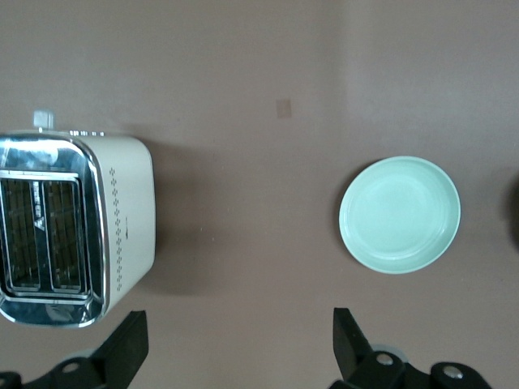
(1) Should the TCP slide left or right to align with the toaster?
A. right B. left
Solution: B. left
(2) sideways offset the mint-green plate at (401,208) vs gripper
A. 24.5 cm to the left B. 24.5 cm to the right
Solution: B. 24.5 cm to the right
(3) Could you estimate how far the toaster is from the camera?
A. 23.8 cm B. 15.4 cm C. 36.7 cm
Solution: C. 36.7 cm
